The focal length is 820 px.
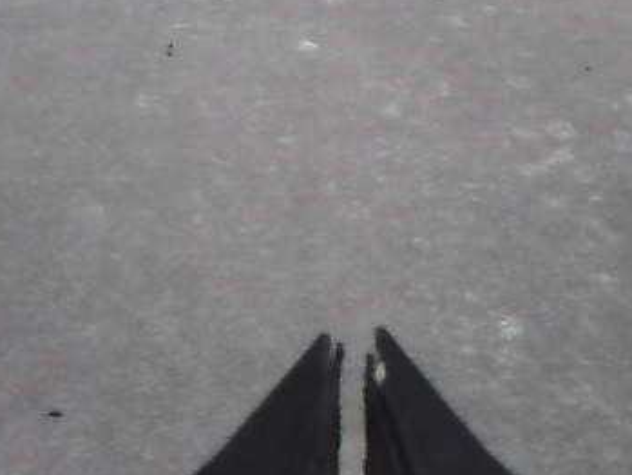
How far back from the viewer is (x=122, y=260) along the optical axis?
1.041 feet

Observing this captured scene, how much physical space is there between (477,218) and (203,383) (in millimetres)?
140

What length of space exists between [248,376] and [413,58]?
0.834 ft

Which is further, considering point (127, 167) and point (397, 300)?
point (127, 167)

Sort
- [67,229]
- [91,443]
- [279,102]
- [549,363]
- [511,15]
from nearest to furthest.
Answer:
[91,443], [549,363], [67,229], [279,102], [511,15]

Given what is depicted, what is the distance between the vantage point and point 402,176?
1.209ft

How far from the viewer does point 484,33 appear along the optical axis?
49.7cm

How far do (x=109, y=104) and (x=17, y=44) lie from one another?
88mm

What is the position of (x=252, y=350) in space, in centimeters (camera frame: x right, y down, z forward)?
(-2.1, 3.8, 28.3)

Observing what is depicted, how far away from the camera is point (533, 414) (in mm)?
266

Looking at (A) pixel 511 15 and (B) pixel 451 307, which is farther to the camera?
(A) pixel 511 15

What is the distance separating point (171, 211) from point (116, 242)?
0.03 meters

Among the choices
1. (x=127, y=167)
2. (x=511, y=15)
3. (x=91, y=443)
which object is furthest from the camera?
(x=511, y=15)

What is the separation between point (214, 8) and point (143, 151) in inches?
6.63

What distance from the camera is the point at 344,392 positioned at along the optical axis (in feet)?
0.37

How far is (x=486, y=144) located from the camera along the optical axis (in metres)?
0.40

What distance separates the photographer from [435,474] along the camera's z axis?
3.45 inches

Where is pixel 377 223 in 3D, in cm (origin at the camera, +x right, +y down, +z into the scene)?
(2.6, -0.6, 34.0)

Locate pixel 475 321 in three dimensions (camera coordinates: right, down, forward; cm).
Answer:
(5.7, 3.0, 29.8)

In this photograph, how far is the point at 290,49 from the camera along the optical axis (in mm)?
467

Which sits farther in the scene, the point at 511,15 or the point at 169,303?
the point at 511,15

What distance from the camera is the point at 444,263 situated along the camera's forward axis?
0.32 metres

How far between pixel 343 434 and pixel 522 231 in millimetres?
242
